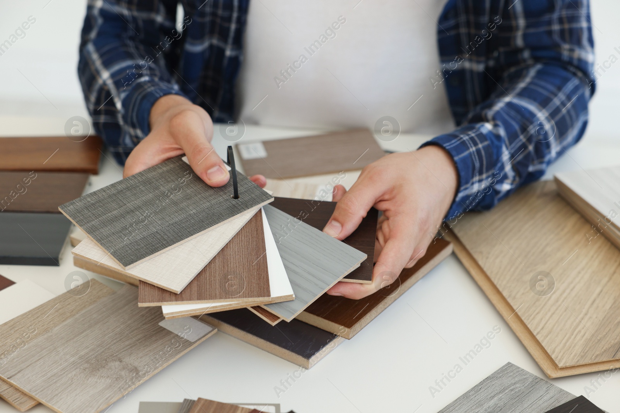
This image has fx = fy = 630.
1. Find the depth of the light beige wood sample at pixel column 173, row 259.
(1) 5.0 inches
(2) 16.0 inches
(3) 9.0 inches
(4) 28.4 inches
2
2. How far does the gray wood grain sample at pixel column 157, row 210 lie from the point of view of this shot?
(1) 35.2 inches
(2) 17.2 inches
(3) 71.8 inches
2
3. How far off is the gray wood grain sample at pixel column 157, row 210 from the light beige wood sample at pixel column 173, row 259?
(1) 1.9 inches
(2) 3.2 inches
1
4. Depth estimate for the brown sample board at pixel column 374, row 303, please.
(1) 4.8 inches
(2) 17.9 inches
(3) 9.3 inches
2
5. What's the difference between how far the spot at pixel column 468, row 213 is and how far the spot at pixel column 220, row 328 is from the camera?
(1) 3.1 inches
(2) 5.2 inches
2
